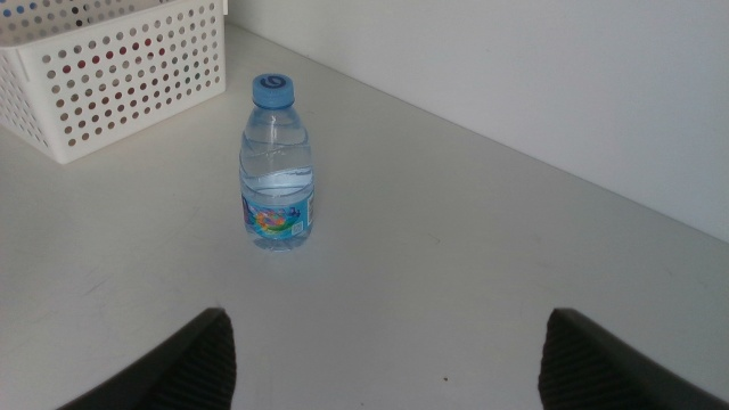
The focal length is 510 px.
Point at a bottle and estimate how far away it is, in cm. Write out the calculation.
Position in the image: (277, 170)
Edge pixels: (241, 165), (311, 158)
Apparent size = sqrt((311 - 241)**2 + (165 - 158)**2) = 70 px
Actual size ~ 5.9 cm
Depth = focal length * actual size / apparent size = 510 * 5.9 / 70 = 43.0 cm
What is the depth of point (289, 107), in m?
0.417
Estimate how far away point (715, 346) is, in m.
0.442
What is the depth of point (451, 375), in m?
0.406
